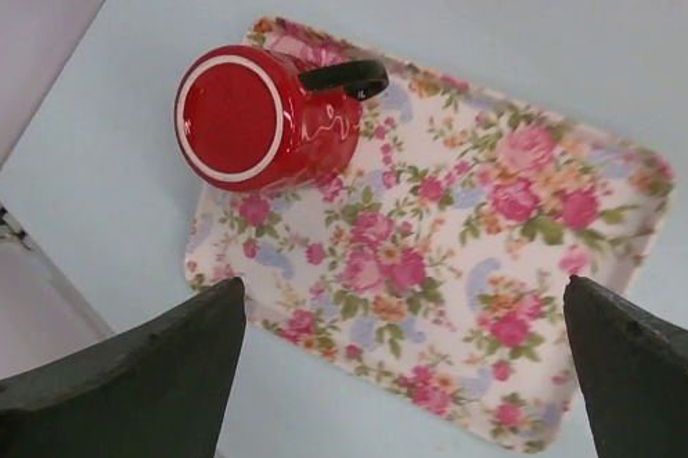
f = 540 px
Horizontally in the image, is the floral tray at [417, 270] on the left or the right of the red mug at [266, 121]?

right

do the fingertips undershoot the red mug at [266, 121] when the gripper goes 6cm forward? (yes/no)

Yes

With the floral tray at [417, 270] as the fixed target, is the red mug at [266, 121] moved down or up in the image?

down

